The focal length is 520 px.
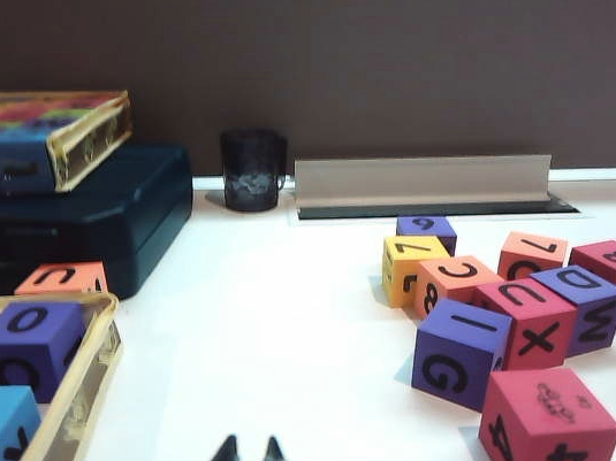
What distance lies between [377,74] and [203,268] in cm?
37.2

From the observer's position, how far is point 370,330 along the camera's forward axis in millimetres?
440

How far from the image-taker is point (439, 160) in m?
0.745

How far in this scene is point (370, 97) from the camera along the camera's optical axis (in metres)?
0.740

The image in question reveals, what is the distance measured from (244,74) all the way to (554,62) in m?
0.427

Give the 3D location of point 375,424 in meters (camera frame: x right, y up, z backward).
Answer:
(0.044, -0.127, -0.339)

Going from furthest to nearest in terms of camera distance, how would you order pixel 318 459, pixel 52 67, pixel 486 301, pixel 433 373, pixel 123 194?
1. pixel 52 67
2. pixel 123 194
3. pixel 486 301
4. pixel 433 373
5. pixel 318 459

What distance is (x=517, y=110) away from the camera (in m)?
0.764

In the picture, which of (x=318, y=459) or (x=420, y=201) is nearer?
(x=318, y=459)

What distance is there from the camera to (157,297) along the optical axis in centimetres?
49.3

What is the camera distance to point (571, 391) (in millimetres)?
296

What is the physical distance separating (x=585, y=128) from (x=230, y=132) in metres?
0.518

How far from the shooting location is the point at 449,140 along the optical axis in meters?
0.776

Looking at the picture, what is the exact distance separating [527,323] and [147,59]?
0.572 m

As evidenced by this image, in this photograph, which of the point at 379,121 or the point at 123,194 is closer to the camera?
the point at 123,194

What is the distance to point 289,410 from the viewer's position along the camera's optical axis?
13.81 inches

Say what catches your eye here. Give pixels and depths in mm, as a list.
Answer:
- table [270,351]: 413 mm
- scattered letter blocks [522,304]: 383 mm

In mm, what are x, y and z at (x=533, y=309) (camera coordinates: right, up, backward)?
(162, -57, -377)
